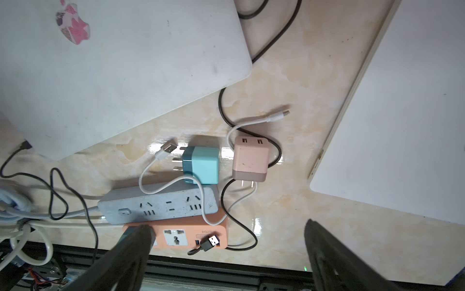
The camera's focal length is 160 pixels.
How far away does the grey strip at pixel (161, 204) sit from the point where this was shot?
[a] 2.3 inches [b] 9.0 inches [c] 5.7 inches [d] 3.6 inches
b
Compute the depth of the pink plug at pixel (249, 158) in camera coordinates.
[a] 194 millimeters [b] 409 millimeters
a
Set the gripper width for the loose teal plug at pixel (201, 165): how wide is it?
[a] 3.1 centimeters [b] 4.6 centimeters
b
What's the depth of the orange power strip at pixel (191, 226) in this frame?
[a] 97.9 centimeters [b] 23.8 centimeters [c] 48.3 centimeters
b
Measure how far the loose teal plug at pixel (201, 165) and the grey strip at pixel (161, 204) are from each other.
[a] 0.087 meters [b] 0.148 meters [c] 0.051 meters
a
